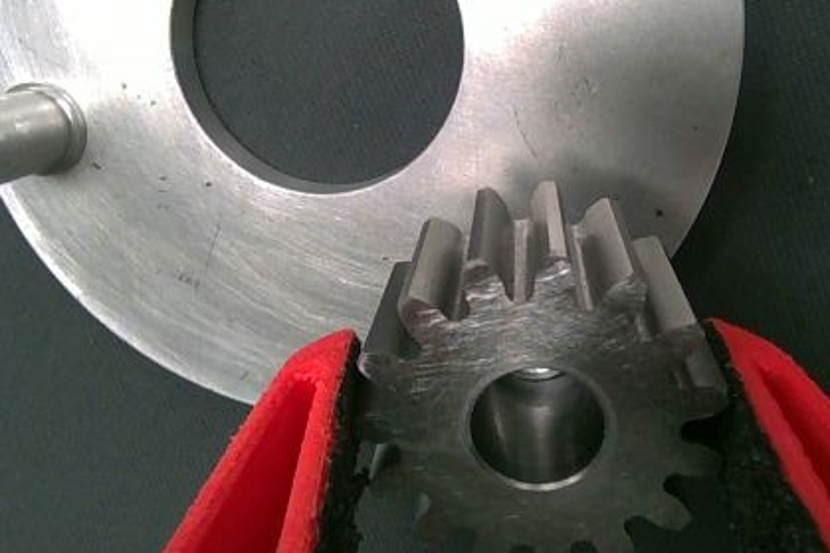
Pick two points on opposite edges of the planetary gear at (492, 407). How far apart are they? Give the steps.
Physical size ≈ 3.9 cm
Endpoints: (375, 466), (690, 309)
Apparent size = √((690 - 375)² + (466 - 309)²) = 352 px
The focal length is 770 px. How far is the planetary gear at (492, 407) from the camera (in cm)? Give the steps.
Depth = focal length × physical size / apparent size = 770 × 3.9 / 352 = 8.5 cm
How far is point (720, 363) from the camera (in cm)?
8.4
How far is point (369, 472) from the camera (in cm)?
8.9
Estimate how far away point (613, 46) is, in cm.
12.0
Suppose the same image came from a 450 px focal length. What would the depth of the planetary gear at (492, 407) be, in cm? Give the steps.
Depth = focal length × physical size / apparent size = 450 × 3.9 / 352 = 5.0 cm
